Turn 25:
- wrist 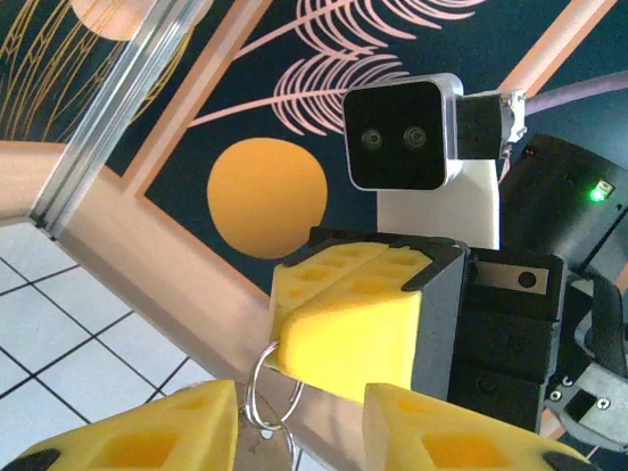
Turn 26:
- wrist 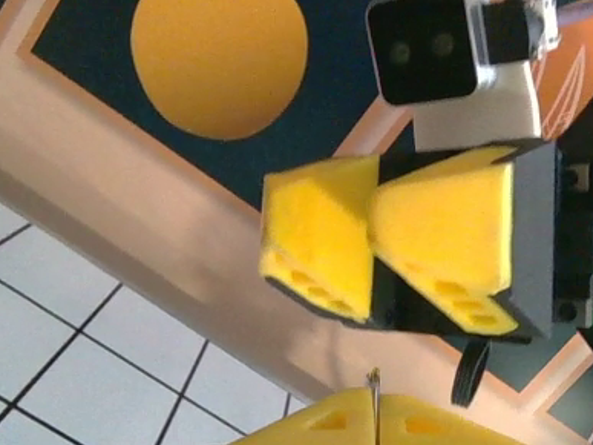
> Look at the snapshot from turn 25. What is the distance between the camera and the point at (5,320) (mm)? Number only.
456
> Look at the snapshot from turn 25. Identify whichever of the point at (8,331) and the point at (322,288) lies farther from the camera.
point at (8,331)
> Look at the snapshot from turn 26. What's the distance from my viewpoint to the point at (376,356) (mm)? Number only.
710
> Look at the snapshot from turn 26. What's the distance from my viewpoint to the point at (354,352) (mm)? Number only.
710
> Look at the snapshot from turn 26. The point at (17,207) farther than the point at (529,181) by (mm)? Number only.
496
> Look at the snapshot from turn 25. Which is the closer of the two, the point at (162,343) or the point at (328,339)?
point at (328,339)
